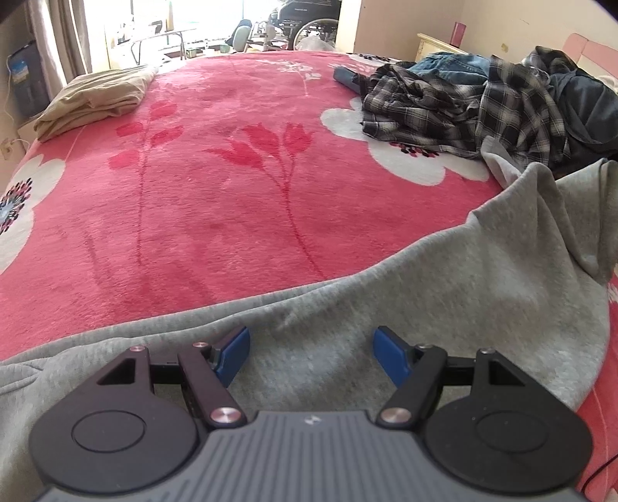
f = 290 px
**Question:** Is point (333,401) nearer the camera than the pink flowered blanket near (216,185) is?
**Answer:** yes

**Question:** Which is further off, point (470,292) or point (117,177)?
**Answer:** point (117,177)

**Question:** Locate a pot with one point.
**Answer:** not visible

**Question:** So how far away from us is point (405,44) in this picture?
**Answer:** 134.6 cm

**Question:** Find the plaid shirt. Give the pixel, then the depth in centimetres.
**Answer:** (456,104), 37.9 cm

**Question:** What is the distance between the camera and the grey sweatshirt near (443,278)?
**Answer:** 17.3 cm

